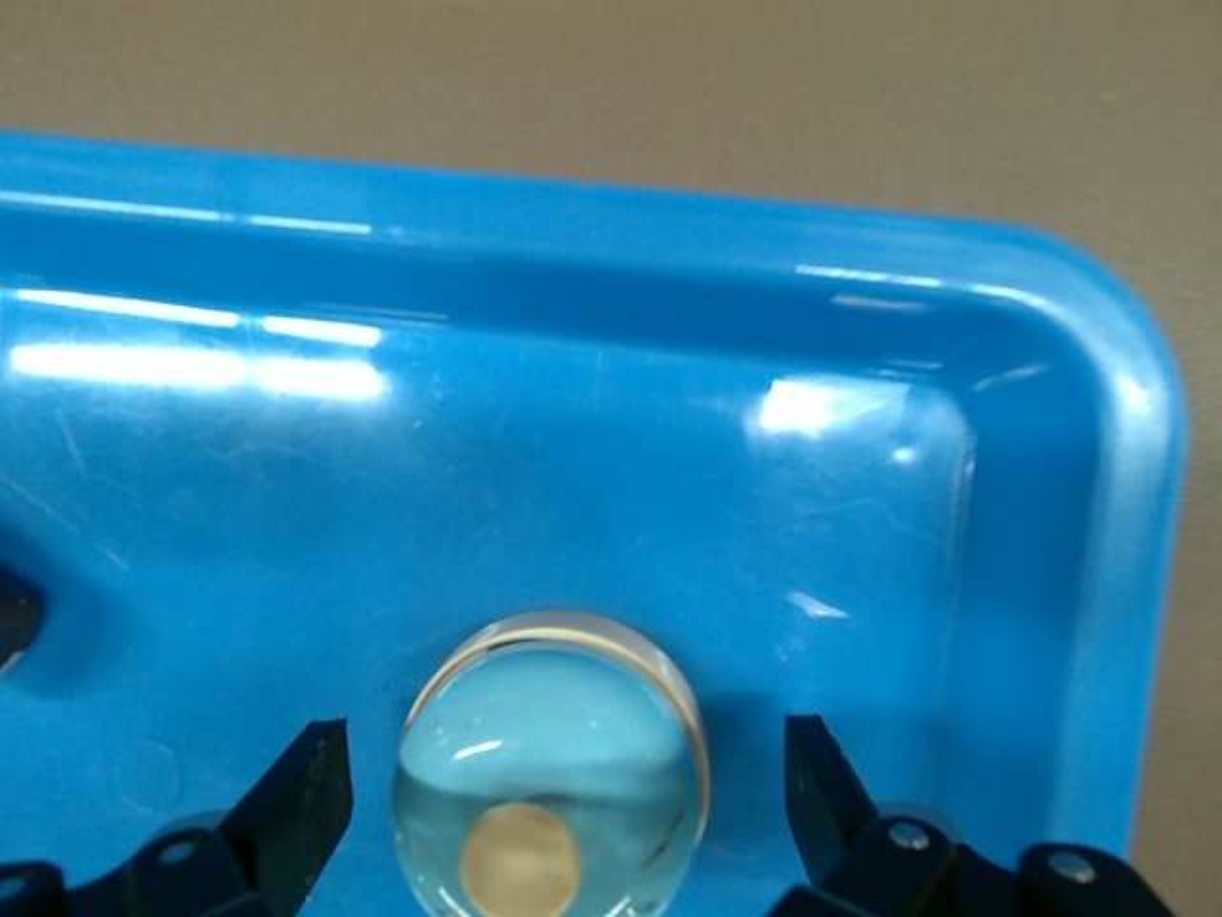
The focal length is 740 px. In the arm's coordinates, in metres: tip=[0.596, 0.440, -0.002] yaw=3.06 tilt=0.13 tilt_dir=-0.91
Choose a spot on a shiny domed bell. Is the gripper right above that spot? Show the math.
Shiny domed bell: at (550, 755)
Spot straight below the gripper: (566, 730)
Gap right in the image ≈ 0.002 m
Gap up in the image ≈ 0.010 m (as if seen from straight overhead; perspective puts the point's pixel below the landing spot)
Image right, in the arm's axes = (cos(yaw), sin(yaw)) = (cos(3.06), sin(3.06)) = (-0.997, 0.082)
Image up, in the arm's axes = (-sin(yaw), cos(yaw)) = (-0.082, -0.997)
Move = gap right * image right + gap up * image up = 0.002 * (-0.997, 0.082) + 0.010 * (-0.082, -0.997) = (-0.003, -0.010) m
Goal = tip + move = (0.596, 0.440) + (-0.003, -0.010) = (0.593, 0.430) m
Length of the move = sqrt((-0.003)^2 + (-0.010)^2) = 0.010 m
Lined up (within 0.02 m)? 0.010 < 0.02, so yes
